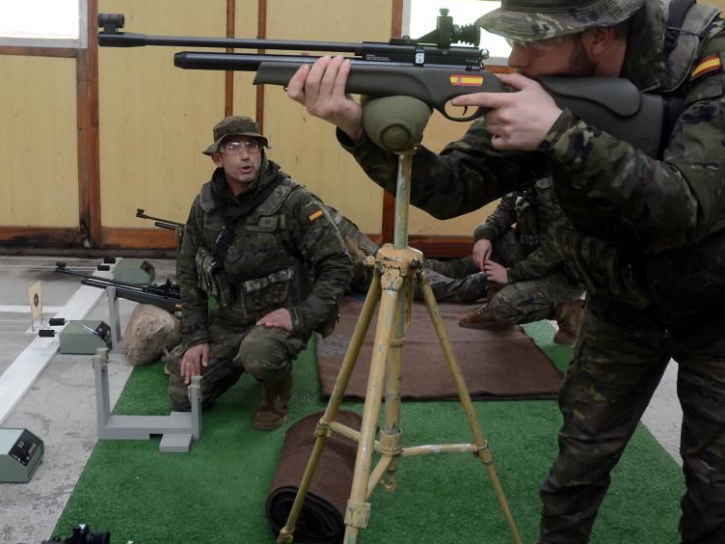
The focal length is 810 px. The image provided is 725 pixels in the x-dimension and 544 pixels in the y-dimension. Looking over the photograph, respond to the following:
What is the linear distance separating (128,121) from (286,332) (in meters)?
3.99

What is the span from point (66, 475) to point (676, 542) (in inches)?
102

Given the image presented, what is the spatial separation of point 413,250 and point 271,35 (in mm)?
5405

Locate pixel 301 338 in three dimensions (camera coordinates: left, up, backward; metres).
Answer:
(0.32, -0.34, -4.24)

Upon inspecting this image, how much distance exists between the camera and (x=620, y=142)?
74.5 inches

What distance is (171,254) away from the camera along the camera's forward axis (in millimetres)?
7625

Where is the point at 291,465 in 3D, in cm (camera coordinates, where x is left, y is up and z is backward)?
(28, -77, -327)

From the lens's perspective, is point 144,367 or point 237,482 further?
point 144,367

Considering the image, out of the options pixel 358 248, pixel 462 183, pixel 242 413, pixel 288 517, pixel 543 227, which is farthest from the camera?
pixel 358 248

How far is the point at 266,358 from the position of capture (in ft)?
13.4

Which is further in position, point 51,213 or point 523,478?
point 51,213

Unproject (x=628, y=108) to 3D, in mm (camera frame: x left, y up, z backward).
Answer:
(-674, 415, -2037)

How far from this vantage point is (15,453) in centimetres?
356

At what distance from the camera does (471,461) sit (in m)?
3.81

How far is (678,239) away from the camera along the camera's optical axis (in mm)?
1978

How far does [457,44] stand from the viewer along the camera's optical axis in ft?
7.84

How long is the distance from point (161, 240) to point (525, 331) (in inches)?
140

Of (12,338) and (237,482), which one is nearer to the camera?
(237,482)

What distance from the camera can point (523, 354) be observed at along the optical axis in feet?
17.0

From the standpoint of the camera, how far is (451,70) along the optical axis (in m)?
2.20

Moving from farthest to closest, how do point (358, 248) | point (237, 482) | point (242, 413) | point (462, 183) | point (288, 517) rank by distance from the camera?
point (358, 248) > point (242, 413) > point (237, 482) > point (288, 517) > point (462, 183)

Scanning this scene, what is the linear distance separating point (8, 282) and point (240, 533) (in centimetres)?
435

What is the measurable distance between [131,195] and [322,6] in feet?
7.96
